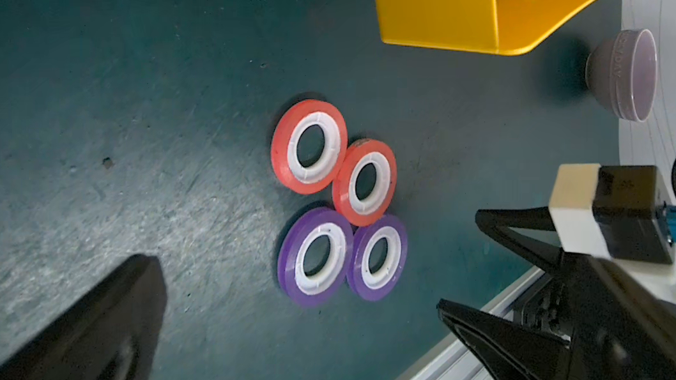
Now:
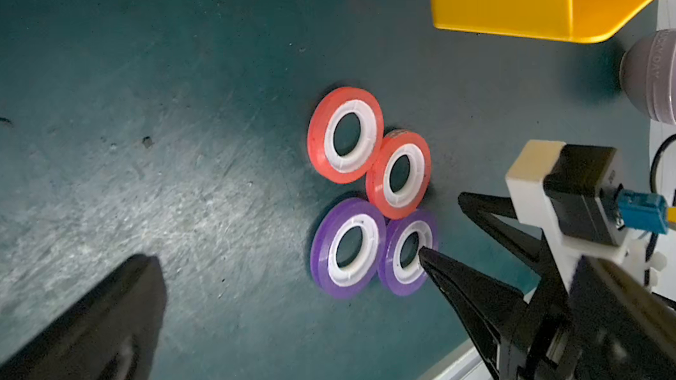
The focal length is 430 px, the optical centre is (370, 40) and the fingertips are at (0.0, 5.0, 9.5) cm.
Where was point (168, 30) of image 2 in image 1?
[126, 53]
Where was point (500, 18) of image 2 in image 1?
[437, 32]
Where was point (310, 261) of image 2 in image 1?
[277, 272]
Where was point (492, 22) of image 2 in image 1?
[430, 36]
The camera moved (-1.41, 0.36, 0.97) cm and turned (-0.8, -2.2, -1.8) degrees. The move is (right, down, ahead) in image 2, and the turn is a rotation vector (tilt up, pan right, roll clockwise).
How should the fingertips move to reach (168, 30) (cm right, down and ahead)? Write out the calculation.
In image 1: (126, 53)
Lens distortion: small
With the camera's turn undone = (126, 53) rotated by (0.8, 2.2, 1.8) degrees = (147, 40)
Shift in x = 147 - 168 = -21 px
Pixels from centre = 147 - 370 = -223 px
Depth = (focal length * move right - pixels from centre * move ahead) / shift = (430 * (-1.41) - (-223) * 0.97) / (-21) = (-606.3 - (-216.31)) / (-21) = -389.99 / (-21) = 18.6 cm
Right of the camera = (x - centre x) * depth / focal length = (168 - 370) * 18.6 / 430 = -8.7 cm
Down from the camera = (y - centre y) * depth / focal length = (30 - 40) * 18.6 / 430 = -0.4 cm
From the fingertips = (right, down, depth) - fingertips = (-8.7, -0.4, 18.6) - (0.0, 5.0, 9.5) = (-8.7, -5.4, 9.1) cm
Would the fingertips close on that exact spot? no
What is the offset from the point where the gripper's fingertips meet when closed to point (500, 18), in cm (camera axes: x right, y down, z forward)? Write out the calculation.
In image 1: (437, 32)
Lens distortion: small
With the camera's turn undone = (437, 32) rotated by (0.8, 2.2, 1.8) degrees = (454, 28)
Shift in x = 454 - 500 = -46 px
Pixels from centre = 454 - 370 = 84 px
Depth = (focal length * move right - pixels from centre * move ahead) / shift = (430 * (-1.41) - 84 * 0.97) / (-46) = (-606.3 - 81.48) / (-46) = -687.78 / (-46) = 15.0 cm
Right of the camera = (x - centre x) * depth / focal length = (500 - 370) * 15.0 / 430 = 4.5 cm
Down from the camera = (y - centre y) * depth / focal length = (18 - 40) * 15.0 / 430 = -0.8 cm
From the fingertips = (right, down, depth) - fingertips = (4.5, -0.8, 15.0) - (0.0, 5.0, 9.5) = (4.5, -5.8, 5.5) cm
Would the fingertips close on that exact spot? no
